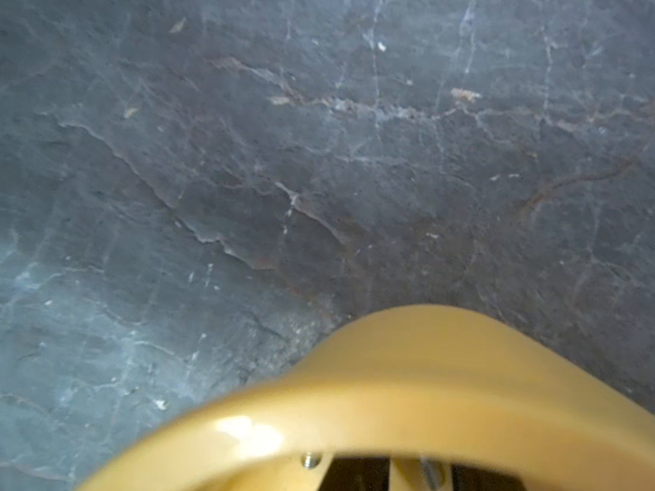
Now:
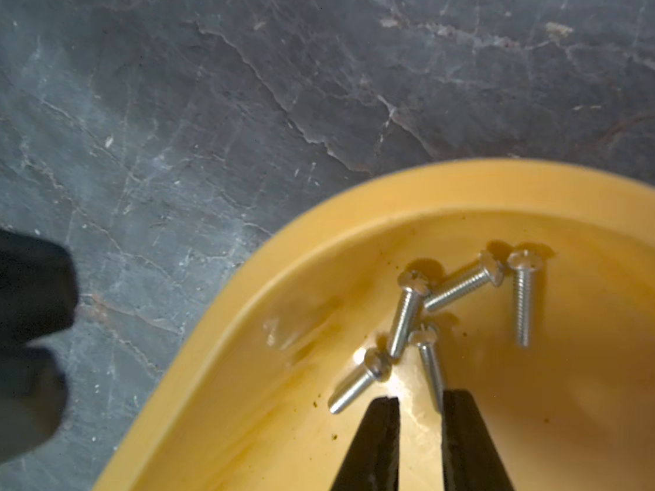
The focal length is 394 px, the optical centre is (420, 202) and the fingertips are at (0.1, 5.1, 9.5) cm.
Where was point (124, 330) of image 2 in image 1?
out of view
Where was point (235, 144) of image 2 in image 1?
[115, 251]
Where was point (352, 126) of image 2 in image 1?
[251, 219]
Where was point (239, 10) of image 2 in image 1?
[104, 97]
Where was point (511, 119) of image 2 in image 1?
[425, 195]
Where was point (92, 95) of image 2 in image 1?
out of view
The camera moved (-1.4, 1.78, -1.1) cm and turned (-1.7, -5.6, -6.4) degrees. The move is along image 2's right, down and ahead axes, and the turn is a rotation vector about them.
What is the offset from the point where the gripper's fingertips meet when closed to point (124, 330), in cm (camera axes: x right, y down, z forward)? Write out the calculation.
Match in image 1: out of view, so can't triangulate
Depth by eye ~ 13.8 cm
Right of the camera ~ -10.4 cm
Down from the camera ~ 4.2 cm
Offset = (right, down, depth) - fingertips = (-10.4, 4.2, 13.8) - (0.1, 5.1, 9.5) = (-10.5, -0.9, 4.3) cm
Between the fingers? no
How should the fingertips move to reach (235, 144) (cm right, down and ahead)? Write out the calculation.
Match in image 1: (115, 251)
Lens distortion: small
Corrected for the turn = (115, 251) rotated by (1.7, 5.6, 6.4) degrees = (170, 206)
Parallax in x = 170 - 235 = -65 px
Pixels from centre = 170 - 420 = -250 px
Depth = (focal length * move right - pixels from centre * move ahead) / parallax = (394 * (-1.4) - (-250) * (-1.1)) / (-65) = (-551.6 - 275) / (-65) = -826.6 / (-65) = 12.7 cm
Right of the camera = (x - centre x) * depth / focal length = (235 - 420) * 12.7 / 394 = -6.0 cm
Down from the camera = (y - centre y) * depth / focal length = (144 - 202) * 12.7 / 394 = -1.9 cm
Offset = (right, down, depth) - fingertips = (-6.0, -1.9, 12.7) - (0.1, 5.1, 9.5) = (-6.1, -7.0, 3.2) cm
Between the fingers? no
